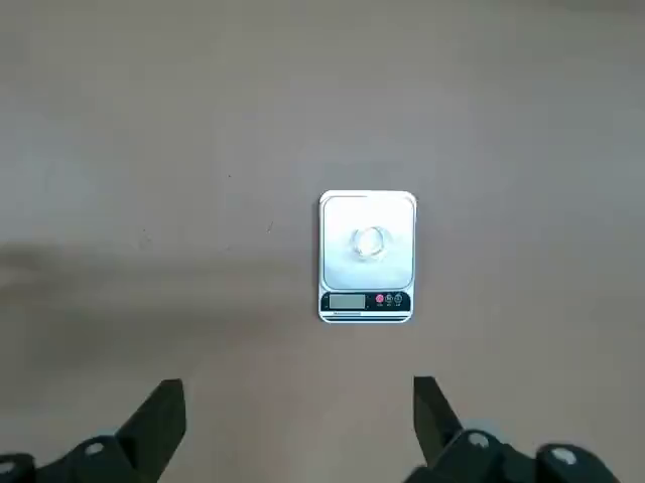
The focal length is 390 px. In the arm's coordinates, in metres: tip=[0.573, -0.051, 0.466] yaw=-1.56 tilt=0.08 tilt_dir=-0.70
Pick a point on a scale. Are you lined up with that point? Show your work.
Scale: pixel (365, 301)
Going straight down, the gripper lands at: (304, 261)
Offset right in the picture ≈ 0.091 m
Offset up in the picture ≈ -0.060 m
Picture right, in the arm's axes = (cos(yaw), sin(yaw)) = (cos(-1.56), sin(-1.56)) = (0.011, -1.000)
Picture up, in the arm's axes = (-sin(yaw), cos(yaw)) = (1.000, 0.011)
Move = offset right · picture right + offset up · picture up = 0.091 · (0.011, -1.000) + (-0.060) · (1.000, 0.011) = (-0.059, -0.092) m
Target = tip + move = (0.573, -0.051) + (-0.059, -0.092) = (0.514, -0.143) m
Length of the move = √((-0.059)² + (-0.092)²) = 0.109 m
Lined up (within 0.02 m)? 0.109 ≥ 0.02, so no
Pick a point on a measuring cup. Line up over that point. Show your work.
Measuring cup: pixel (370, 242)
Going straight down, the gripper lands at: (304, 261)
Offset right in the picture ≈ 0.097 m
Offset up in the picture ≈ 0.032 m
Picture right, in the arm's axes = (cos(yaw), sin(yaw)) = (cos(-1.56), sin(-1.56)) = (0.011, -1.000)
Picture up, in the arm's axes = (-sin(yaw), cos(yaw)) = (1.000, 0.011)
Move = offset right · picture right + offset up · picture up = 0.097 · (0.011, -1.000) + 0.032 · (1.000, 0.011) = (0.033, -0.097) m
Target = tip + move = (0.573, -0.051) + (0.033, -0.097) = (0.606, -0.148) m
Length of the move = √(0.033² + (-0.097)²) = 0.102 m
Lined up before moving (within 0.02 m)? 0.102 ≥ 0.02, so no
